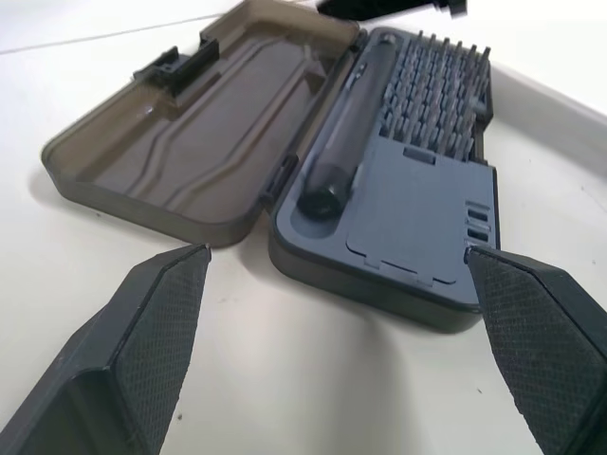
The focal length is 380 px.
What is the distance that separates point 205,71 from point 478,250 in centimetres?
18.0

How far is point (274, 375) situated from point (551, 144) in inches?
8.54

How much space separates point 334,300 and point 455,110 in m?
0.119

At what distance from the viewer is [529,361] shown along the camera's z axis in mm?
73

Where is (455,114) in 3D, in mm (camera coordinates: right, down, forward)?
(76, -57, 185)

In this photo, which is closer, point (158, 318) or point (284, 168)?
point (158, 318)

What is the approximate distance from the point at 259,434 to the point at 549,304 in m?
0.080

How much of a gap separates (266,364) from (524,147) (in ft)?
0.649

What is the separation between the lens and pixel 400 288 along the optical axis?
0.395 feet

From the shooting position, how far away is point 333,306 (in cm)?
13.4

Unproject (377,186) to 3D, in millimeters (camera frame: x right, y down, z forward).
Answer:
(29, -17, 147)

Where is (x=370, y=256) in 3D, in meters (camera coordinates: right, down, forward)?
(0.022, 0.009, 0.124)

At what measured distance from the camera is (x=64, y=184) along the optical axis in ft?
0.468

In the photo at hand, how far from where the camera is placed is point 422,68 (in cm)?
21.0

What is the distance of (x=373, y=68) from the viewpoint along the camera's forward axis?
195mm

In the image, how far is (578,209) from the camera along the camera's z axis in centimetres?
18.9

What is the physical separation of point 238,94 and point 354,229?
11.6 centimetres

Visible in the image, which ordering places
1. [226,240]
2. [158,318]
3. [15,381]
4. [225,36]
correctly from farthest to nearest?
[225,36]
[226,240]
[15,381]
[158,318]

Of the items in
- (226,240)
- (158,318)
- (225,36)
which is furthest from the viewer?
(225,36)

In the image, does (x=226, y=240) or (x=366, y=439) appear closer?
(x=366, y=439)

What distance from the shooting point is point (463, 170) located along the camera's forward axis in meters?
0.162

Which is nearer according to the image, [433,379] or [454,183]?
[433,379]

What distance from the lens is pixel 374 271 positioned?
0.121 metres
